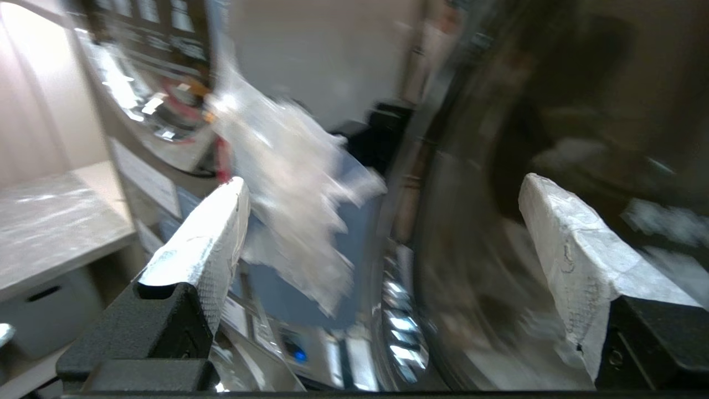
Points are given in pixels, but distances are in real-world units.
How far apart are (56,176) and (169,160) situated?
107.7 cm

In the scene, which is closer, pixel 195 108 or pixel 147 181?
pixel 195 108

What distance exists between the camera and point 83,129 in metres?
1.405

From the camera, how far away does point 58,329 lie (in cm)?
119.2

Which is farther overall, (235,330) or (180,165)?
(235,330)

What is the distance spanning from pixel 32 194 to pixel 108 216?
0.351 metres

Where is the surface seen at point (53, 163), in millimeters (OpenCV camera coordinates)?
(-1141, -143, 1363)

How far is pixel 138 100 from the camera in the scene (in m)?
0.670

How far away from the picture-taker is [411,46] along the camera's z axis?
0.325m

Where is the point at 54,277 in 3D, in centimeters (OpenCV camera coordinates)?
(-88.8, 22.3, 106.4)

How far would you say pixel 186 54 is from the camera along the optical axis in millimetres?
519

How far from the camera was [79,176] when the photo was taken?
140.8cm

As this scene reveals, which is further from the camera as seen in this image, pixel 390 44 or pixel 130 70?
pixel 130 70

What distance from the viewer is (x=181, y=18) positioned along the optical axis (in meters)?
0.489

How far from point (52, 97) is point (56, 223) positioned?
1.514 feet

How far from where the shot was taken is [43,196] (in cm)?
130.2

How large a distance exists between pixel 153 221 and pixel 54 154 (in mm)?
817
